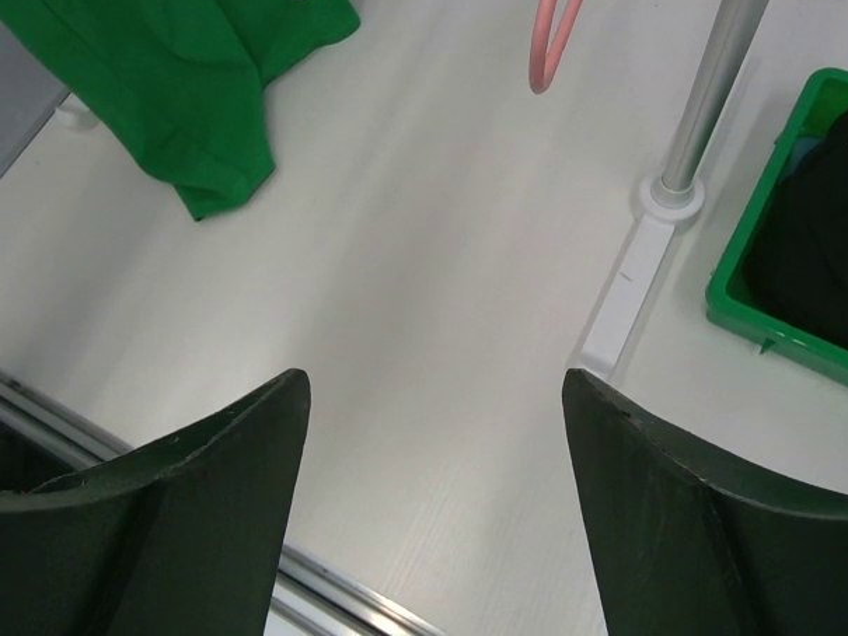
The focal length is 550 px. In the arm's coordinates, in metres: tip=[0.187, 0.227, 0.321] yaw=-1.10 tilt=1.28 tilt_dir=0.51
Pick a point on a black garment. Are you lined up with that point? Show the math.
Black garment: pixel (820, 264)
Going straight down, the gripper lands at: (487, 483)
Gap right in the picture ~ 0.244 m
Gap up in the picture ~ 0.137 m
Picture right, in the arm's axes = (cos(yaw), sin(yaw)) = (cos(-1.10), sin(-1.10)) = (0.454, -0.891)
Picture up, in the arm's axes = (-sin(yaw), cos(yaw)) = (0.891, 0.454)
Move = gap right * picture right + gap up * picture up = 0.244 * (0.454, -0.891) + 0.137 * (0.891, 0.454) = (0.233, -0.155) m
Target = tip + move = (0.187, 0.227) + (0.233, -0.155) = (0.420, 0.072) m
Distance to move = sqrt(0.233**2 + (-0.155)**2) = 0.280 m
Lined up (within 0.02 m)? 0.280 >= 0.02, so no
